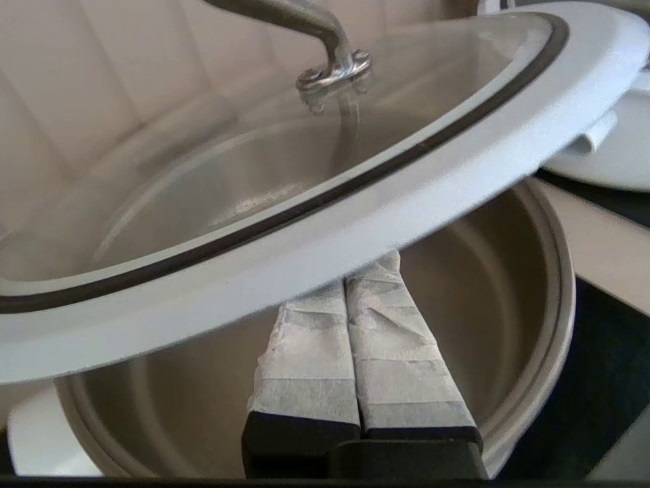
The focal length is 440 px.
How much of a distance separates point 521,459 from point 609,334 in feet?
0.41

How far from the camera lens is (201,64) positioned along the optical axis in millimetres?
406

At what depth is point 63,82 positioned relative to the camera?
1.115 feet

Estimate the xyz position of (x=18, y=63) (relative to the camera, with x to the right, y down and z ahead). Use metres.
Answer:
(-0.227, -0.134, 0.313)

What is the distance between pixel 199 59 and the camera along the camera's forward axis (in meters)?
0.40

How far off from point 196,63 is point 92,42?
0.09 meters

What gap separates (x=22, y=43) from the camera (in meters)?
0.31

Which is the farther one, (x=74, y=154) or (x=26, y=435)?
(x=74, y=154)

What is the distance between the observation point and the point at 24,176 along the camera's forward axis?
366mm

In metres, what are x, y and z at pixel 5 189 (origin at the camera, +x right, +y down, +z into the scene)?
(-0.274, -0.047, 0.361)

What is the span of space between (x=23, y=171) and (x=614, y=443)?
490 millimetres

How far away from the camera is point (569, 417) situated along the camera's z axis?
1.006 feet

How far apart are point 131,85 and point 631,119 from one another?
1.368 ft

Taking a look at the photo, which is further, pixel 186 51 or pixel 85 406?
pixel 186 51

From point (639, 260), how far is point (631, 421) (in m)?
0.15

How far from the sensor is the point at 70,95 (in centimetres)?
35.0

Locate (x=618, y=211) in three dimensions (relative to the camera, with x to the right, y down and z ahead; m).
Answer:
(0.271, -0.030, 0.420)

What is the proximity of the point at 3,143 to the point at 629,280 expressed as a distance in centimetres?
52.2

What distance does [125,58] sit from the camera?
0.36m

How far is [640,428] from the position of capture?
293 mm

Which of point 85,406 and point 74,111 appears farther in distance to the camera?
point 74,111
